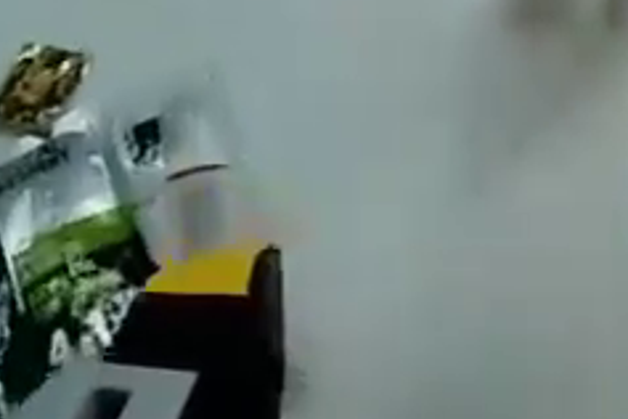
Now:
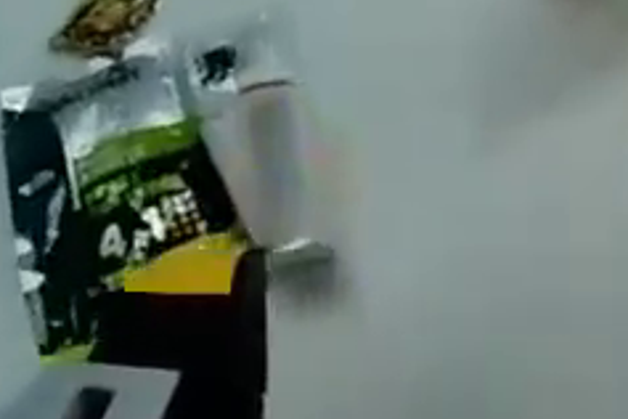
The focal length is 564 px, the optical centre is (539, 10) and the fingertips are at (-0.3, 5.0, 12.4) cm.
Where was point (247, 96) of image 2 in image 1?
[176, 183]
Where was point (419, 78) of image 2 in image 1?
[367, 140]
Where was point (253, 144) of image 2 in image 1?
[184, 239]
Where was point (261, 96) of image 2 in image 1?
[190, 183]
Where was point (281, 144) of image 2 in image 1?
[211, 238]
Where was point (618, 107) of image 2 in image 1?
[592, 153]
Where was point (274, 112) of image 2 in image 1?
[203, 202]
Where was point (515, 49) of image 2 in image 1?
[472, 95]
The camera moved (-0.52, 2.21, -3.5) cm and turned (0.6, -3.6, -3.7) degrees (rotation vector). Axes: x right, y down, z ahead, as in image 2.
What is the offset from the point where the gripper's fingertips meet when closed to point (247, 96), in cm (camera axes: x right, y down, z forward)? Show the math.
Same point in image 1: (176, 183)
Lens distortion: too large to triangulate
Depth by eye ≈ 21.8 cm
Right of the camera ≈ -12.6 cm
Down from the camera ≈ 3.7 cm
Offset = (right, down, depth) - fingertips = (-12.6, 3.7, 21.8) - (-0.3, 5.0, 12.4) = (-12.3, -1.3, 9.4) cm
Is that point where the fingertips would close? no
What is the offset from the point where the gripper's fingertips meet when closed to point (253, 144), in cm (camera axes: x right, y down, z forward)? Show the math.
Same point in image 1: (184, 239)
Lens distortion: too large to triangulate
Depth by eye ≈ 20.5 cm
Right of the camera ≈ -11.8 cm
Down from the camera ≈ 5.5 cm
Offset = (right, down, depth) - fingertips = (-11.8, 5.5, 20.5) - (-0.3, 5.0, 12.4) = (-11.5, 0.5, 8.1) cm
Is that point where the fingertips would close? no
